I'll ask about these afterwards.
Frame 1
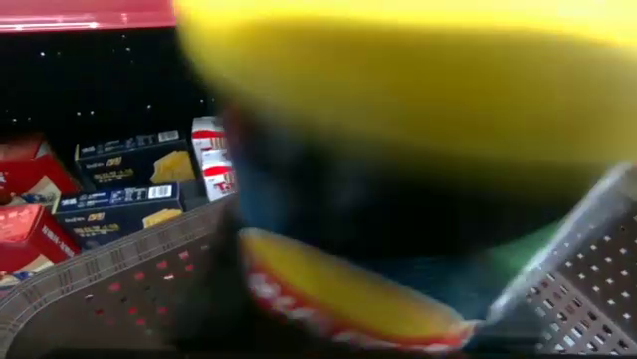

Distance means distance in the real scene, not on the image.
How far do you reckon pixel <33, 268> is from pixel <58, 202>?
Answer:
0.093 m
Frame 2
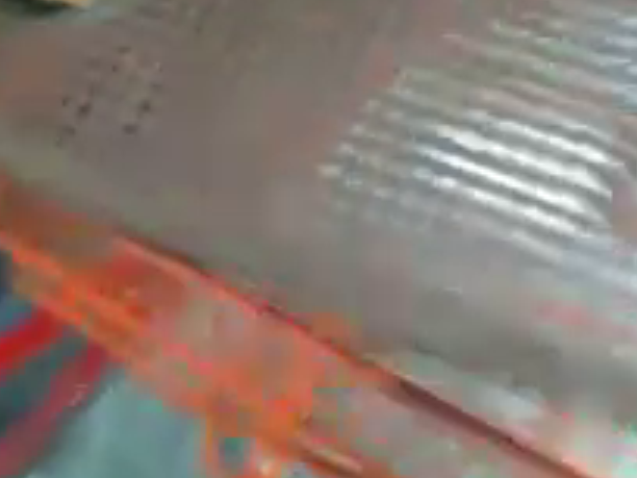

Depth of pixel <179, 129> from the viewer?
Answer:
0.414 m
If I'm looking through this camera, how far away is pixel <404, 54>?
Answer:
0.420 m
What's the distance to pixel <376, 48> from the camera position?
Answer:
0.423 m
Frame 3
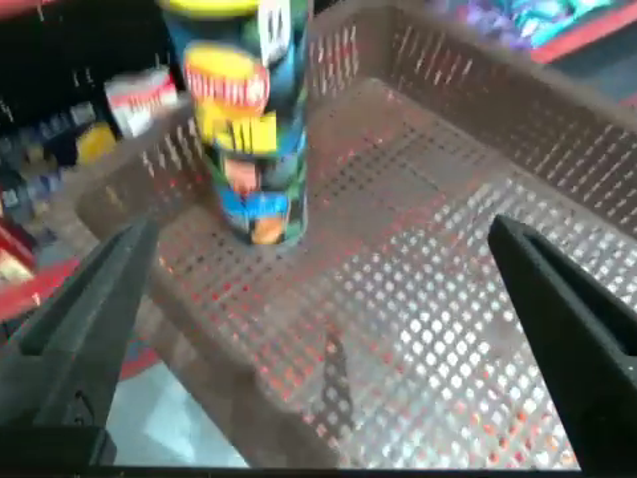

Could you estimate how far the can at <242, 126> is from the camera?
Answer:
0.231 m
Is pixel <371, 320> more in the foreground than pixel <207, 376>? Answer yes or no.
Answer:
No
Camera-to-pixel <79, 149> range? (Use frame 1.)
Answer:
0.498 m
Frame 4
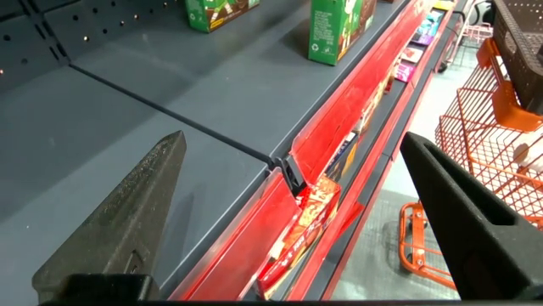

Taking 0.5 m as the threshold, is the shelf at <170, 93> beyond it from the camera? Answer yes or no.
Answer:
No
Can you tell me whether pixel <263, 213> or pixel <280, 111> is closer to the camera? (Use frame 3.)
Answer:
Pixel <280, 111>
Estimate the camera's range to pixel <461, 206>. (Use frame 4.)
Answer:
0.084 m
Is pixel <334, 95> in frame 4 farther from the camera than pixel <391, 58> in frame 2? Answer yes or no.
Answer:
No
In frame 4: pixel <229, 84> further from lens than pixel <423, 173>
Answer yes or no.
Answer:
Yes
